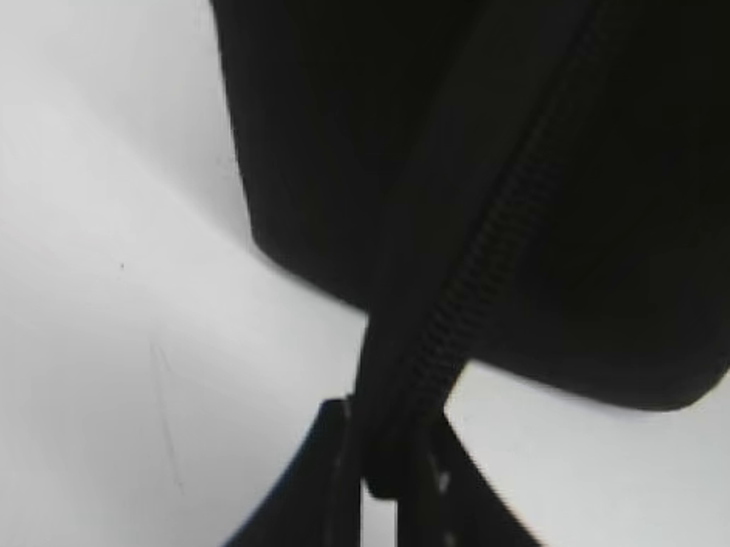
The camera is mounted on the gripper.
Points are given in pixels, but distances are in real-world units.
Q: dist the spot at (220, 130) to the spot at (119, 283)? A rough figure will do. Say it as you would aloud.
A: three inches
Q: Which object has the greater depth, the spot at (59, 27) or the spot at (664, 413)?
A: the spot at (59, 27)
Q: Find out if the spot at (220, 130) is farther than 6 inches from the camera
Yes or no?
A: yes
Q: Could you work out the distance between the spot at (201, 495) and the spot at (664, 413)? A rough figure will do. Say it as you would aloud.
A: six inches
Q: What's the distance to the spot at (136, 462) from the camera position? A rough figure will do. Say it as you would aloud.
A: ten inches
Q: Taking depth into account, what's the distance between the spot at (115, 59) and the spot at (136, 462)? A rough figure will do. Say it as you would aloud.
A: six inches
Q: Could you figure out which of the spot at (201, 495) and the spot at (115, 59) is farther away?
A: the spot at (115, 59)
